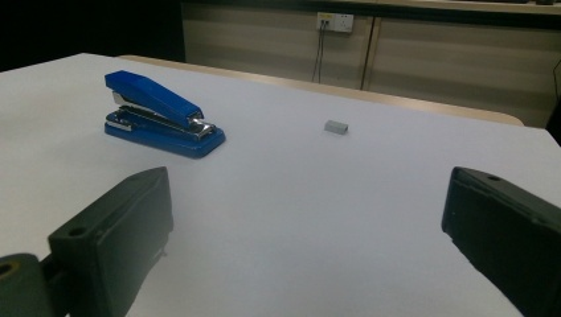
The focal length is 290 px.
<question>From the camera's view, to reach the stapler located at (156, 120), which way must the small grey block located at (335, 127) travel horizontally?
A. left B. right</question>
<answer>A. left</answer>
<question>Is the stapler wider than a width of 4 cm?
A. No B. Yes</question>
<answer>B. Yes</answer>
